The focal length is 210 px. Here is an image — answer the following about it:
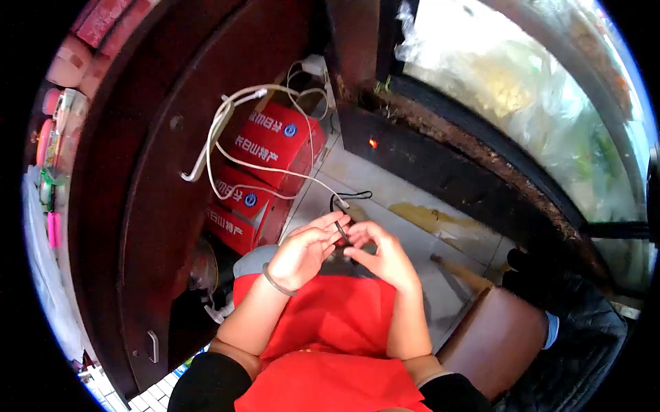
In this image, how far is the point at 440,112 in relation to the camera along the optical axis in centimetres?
32.4

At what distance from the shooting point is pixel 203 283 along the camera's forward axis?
19.30 inches

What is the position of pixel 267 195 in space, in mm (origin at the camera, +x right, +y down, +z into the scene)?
(-217, -1, 580)

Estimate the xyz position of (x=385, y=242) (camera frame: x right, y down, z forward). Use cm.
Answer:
(6.5, 7.2, 31.4)

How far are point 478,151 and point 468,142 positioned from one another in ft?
0.10

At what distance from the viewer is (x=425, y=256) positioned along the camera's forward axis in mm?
750

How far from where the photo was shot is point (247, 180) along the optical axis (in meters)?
0.59

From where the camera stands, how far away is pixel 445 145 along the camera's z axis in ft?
1.31

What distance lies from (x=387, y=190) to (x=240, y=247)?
1.718 ft

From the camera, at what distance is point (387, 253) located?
1.005ft

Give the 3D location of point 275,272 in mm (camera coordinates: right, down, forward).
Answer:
(-87, 100, 252)

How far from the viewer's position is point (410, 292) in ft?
0.97

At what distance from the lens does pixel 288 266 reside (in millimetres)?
257

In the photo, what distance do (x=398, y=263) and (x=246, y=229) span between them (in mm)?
459

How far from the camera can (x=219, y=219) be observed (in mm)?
576
